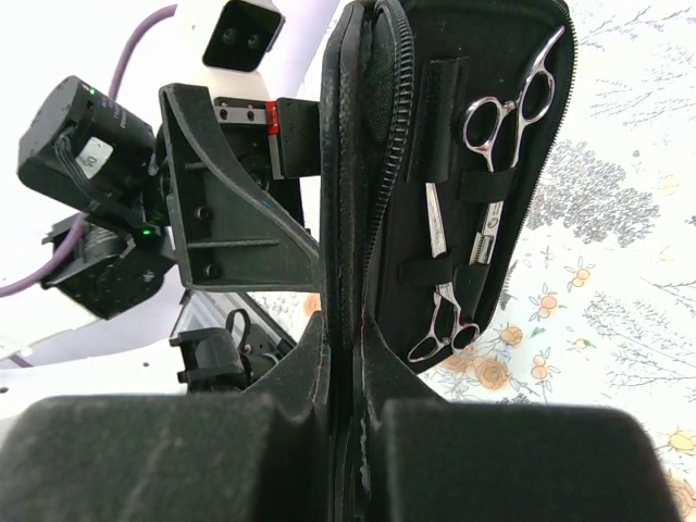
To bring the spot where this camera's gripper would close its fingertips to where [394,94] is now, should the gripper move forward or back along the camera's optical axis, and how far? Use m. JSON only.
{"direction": "back", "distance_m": 0.036}

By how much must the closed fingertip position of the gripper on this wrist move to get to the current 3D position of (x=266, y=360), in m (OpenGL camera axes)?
(-0.105, -0.104, -0.407)

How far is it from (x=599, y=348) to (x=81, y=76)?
67.8cm

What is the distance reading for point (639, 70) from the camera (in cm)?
36.6

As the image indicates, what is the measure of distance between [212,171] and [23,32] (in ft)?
1.69

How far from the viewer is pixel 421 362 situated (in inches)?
7.80

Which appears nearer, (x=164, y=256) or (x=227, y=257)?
(x=227, y=257)

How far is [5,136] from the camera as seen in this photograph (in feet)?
1.75

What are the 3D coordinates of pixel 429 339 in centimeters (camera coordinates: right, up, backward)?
(3.7, -3.4, -19.4)

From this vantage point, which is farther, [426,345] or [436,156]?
[426,345]

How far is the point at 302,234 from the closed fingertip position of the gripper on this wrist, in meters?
0.06

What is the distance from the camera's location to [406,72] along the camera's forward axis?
111 millimetres

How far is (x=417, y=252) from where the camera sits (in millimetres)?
169

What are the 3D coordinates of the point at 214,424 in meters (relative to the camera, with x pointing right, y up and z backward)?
(-0.010, -0.012, -0.033)

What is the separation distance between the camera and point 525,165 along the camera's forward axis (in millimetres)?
168

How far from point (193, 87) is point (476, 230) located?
0.15 m

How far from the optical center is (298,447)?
4.7 cm

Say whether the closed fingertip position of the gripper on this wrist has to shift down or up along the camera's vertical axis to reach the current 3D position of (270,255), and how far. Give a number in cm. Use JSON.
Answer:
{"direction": "up", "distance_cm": 2.4}

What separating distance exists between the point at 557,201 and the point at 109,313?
0.39 m

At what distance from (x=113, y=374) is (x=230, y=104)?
32.3cm

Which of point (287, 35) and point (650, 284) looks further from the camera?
point (287, 35)

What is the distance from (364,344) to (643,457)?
0.08 m

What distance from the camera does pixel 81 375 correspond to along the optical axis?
417 mm

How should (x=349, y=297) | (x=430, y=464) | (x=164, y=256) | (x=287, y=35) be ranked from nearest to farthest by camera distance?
(x=430, y=464) < (x=349, y=297) < (x=164, y=256) < (x=287, y=35)

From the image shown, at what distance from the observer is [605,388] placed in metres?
0.33

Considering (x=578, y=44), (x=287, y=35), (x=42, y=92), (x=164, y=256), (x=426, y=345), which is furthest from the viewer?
(x=287, y=35)

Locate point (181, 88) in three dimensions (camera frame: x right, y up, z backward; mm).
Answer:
(-77, 82, -195)
